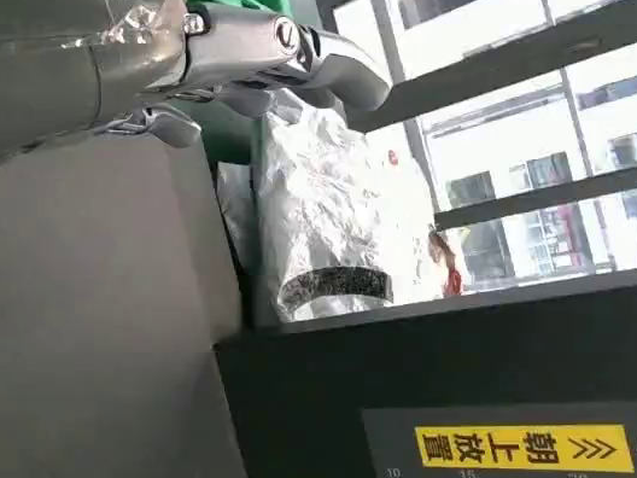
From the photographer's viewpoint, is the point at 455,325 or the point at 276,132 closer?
the point at 455,325

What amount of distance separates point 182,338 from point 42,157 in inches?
4.93

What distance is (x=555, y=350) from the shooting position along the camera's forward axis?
233 millimetres

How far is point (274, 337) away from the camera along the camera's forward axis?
296mm

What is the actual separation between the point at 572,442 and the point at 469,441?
43 millimetres

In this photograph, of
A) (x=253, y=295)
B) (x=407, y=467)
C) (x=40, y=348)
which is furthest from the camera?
(x=253, y=295)

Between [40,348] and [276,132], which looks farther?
[276,132]

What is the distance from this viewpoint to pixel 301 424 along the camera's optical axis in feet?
0.96

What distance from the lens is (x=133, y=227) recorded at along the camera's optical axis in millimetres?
273

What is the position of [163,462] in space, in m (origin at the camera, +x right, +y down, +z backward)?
(-0.080, 0.116, -0.259)

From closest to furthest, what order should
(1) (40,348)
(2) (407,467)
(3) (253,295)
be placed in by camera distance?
(1) (40,348), (2) (407,467), (3) (253,295)

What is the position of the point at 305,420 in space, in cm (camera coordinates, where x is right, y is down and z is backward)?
(-0.8, 10.3, -29.3)

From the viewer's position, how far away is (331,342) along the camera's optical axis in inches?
11.04

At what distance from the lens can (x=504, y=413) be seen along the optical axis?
245mm

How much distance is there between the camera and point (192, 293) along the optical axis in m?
0.31

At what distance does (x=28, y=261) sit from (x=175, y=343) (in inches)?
3.94

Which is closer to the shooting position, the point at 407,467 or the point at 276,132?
the point at 407,467

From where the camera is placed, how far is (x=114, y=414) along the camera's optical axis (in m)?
0.24

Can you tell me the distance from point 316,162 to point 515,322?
0.23m

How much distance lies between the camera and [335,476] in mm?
287

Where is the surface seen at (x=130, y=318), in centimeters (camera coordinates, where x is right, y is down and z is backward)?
(-9.7, 4.1, -25.8)

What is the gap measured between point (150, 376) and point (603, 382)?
210mm

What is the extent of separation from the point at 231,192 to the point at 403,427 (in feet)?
0.70
